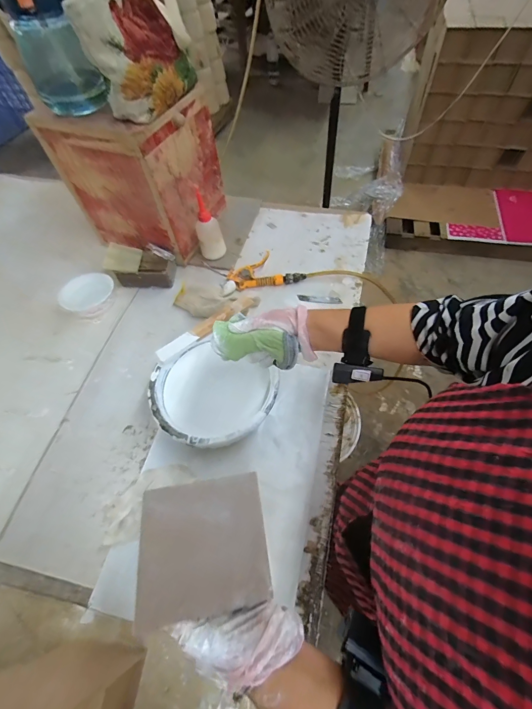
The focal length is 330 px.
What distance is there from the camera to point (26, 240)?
0.942m

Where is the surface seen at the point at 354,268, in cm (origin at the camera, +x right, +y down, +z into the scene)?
(22.3, -21.3, 78.3)

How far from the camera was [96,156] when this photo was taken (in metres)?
0.654

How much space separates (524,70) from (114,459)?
205.0 cm

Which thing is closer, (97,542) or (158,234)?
(97,542)

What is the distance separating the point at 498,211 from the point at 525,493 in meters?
1.920

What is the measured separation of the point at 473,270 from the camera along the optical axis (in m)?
1.594

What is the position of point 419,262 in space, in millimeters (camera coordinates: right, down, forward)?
(812, -483, 1630)

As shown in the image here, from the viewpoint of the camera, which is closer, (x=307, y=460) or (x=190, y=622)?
(x=190, y=622)

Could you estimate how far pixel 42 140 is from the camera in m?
0.675

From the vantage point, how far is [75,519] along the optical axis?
1.876 feet

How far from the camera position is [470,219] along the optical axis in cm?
158.7

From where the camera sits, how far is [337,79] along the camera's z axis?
39.59 inches

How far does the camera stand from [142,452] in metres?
0.624

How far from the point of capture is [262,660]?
27.7 cm

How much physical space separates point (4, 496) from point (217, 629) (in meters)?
0.510

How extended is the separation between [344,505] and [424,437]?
231 millimetres

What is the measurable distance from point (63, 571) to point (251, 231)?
2.658 ft

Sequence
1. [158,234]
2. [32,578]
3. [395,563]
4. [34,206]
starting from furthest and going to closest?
1. [34,206]
2. [158,234]
3. [32,578]
4. [395,563]

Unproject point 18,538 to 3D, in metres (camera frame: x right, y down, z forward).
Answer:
(-0.390, 0.293, 0.562)

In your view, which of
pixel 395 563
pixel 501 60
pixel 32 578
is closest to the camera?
pixel 395 563

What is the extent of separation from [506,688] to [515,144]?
2.058 meters

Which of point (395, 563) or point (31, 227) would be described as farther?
point (31, 227)
